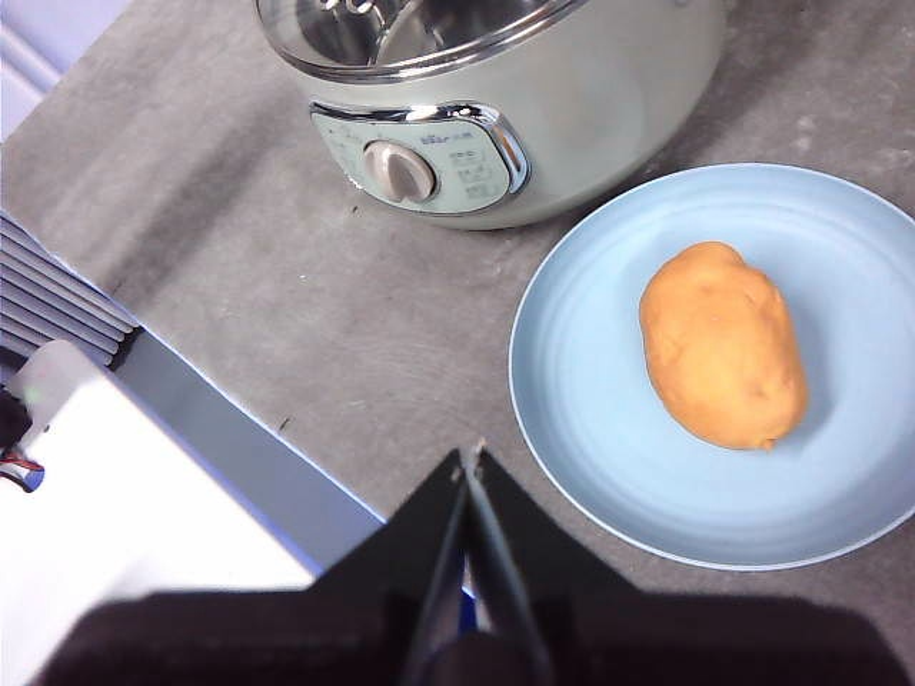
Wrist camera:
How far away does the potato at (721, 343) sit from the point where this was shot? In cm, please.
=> 26.0 centimetres.
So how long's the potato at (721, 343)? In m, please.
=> 0.091 metres.
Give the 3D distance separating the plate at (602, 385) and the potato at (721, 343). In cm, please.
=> 8.0 centimetres.
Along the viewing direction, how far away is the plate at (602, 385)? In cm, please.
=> 33.0 centimetres.
